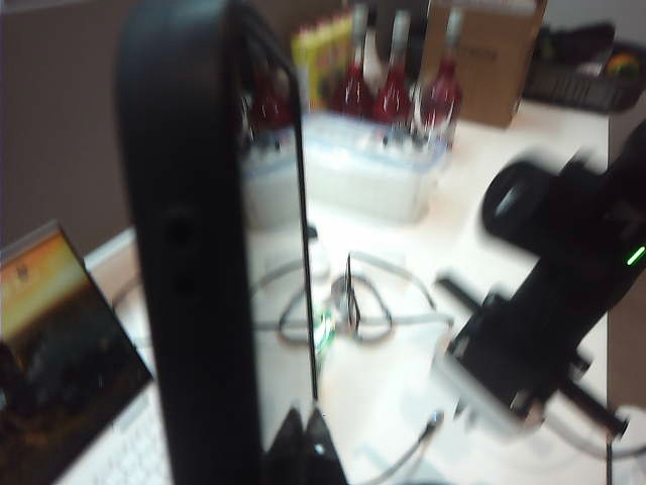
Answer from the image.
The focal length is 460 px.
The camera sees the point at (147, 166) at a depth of 0.064m.
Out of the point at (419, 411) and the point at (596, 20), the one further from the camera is the point at (596, 20).
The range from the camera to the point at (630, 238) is 0.290m.
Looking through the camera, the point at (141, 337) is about 0.584m away.
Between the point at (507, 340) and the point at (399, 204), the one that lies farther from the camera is the point at (399, 204).
